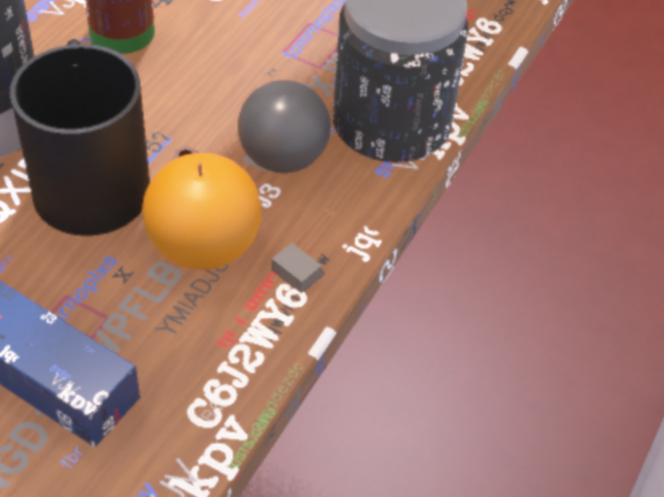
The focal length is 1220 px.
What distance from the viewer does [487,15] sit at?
38.85 inches

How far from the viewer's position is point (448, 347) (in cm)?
188.9

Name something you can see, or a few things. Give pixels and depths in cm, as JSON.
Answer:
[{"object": "ball", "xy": [283, 126], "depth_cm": 81.9}, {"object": "block", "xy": [296, 268], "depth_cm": 79.9}, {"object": "mug", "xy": [89, 160], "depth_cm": 76.7}]

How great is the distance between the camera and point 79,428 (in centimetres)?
71.7

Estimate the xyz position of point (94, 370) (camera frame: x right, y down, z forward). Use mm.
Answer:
(-138, 71, 715)

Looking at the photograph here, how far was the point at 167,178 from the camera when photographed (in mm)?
772

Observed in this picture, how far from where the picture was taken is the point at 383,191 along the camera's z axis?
2.828ft

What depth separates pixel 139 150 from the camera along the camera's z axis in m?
0.798

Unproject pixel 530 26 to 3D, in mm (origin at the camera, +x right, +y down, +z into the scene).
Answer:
(161, -180, 981)

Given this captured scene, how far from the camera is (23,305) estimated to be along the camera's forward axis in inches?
29.18

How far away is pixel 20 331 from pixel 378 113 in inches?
11.08

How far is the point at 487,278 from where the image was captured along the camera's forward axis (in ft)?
6.486
